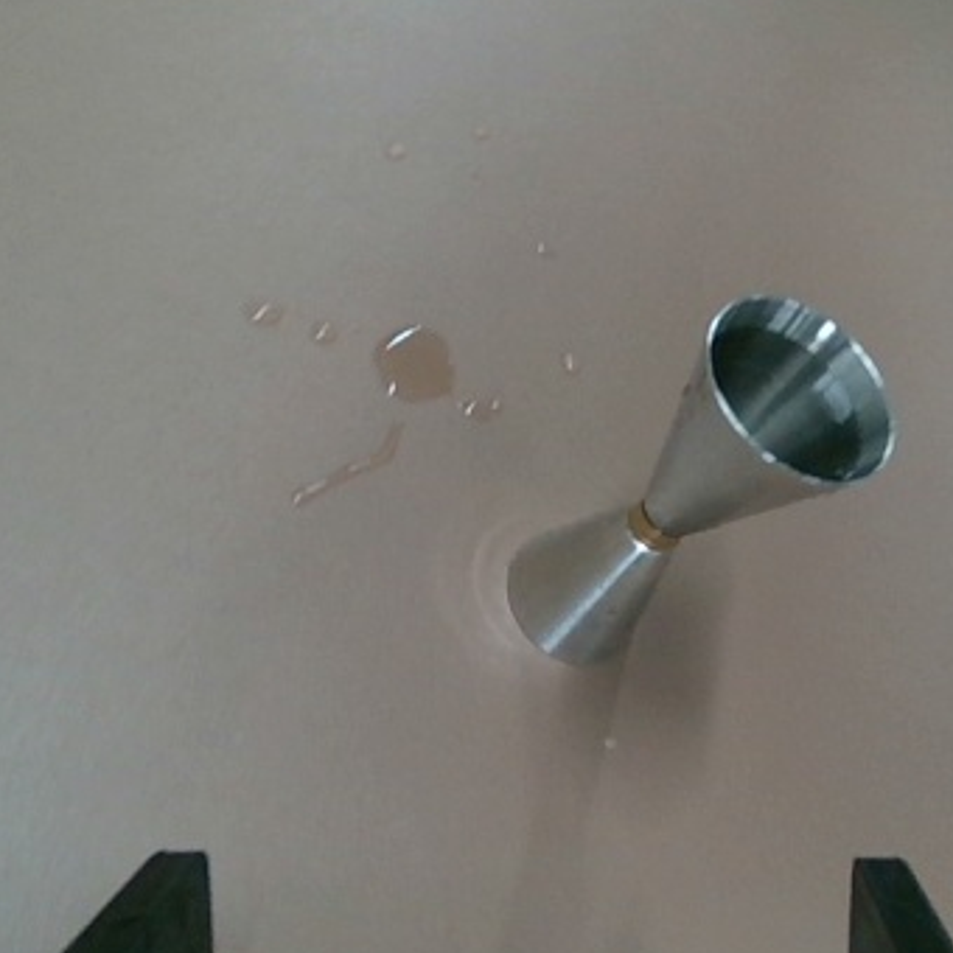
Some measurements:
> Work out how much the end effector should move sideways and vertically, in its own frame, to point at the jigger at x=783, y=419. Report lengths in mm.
Right: 52 millimetres, then up: 65 millimetres
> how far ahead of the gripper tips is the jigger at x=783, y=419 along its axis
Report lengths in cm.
~9.5 centimetres
